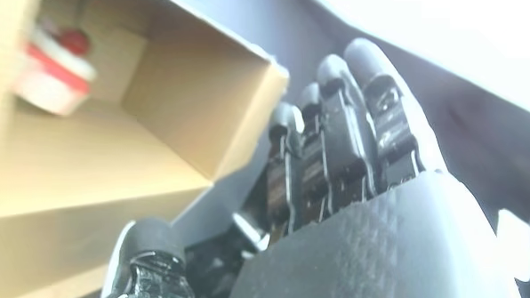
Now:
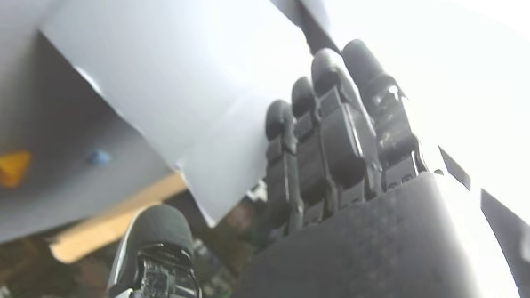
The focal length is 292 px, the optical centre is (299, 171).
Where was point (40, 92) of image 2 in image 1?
out of view
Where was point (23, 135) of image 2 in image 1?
out of view
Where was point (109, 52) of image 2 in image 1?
out of view
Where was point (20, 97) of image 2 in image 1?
out of view
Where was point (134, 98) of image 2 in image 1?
out of view
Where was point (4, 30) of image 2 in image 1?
out of view
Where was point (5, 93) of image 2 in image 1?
out of view
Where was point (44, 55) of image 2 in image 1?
out of view
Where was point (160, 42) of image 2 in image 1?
out of view
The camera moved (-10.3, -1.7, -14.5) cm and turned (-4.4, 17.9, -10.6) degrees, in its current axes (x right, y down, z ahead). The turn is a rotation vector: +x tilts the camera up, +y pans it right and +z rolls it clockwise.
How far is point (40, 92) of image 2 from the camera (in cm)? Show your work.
In image 1: out of view, so can't triangulate
Depth ≈ 28.4 cm
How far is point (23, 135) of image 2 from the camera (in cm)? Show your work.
In image 1: out of view, so can't triangulate
Depth ≈ 30.9 cm
